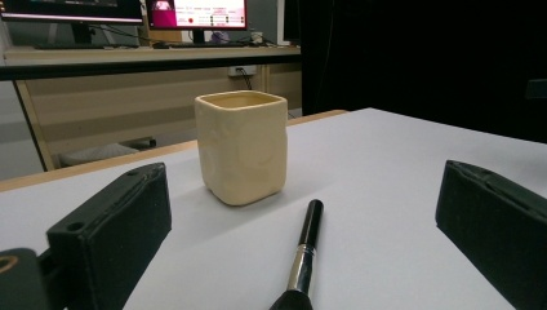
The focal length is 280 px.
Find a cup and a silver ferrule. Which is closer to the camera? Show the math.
Cup: at (240, 116), depth: about 26.6 cm
Silver ferrule: at (301, 280), depth: about 19.5 cm
Depths: 19.5 < 26.6
Closer: silver ferrule
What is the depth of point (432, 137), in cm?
52.8
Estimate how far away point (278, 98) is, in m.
0.31
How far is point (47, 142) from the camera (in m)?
1.21
